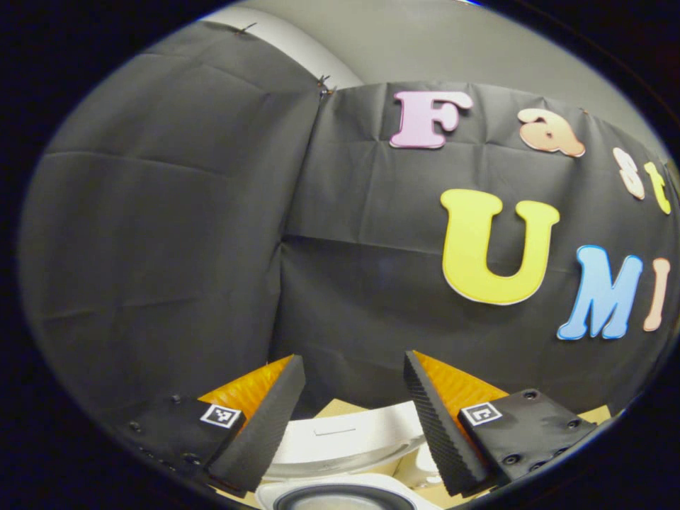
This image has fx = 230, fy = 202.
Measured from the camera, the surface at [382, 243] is 64 cm away.
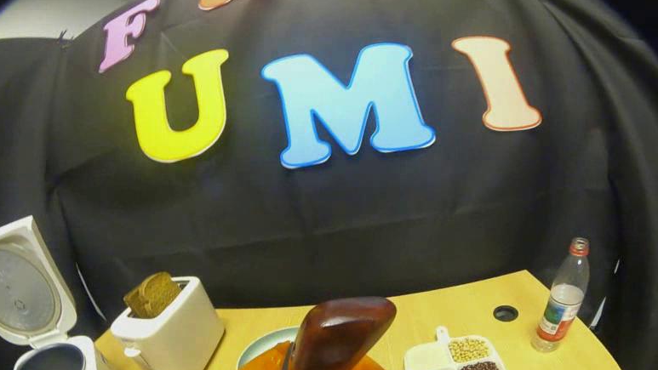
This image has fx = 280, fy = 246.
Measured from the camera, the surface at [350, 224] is 62 cm away.
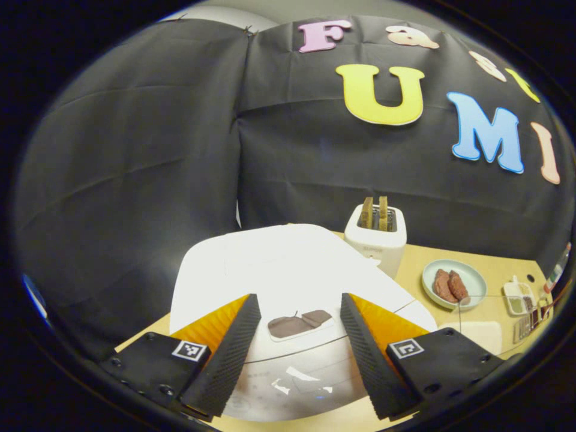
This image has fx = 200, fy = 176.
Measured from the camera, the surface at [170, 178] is 64 cm away.
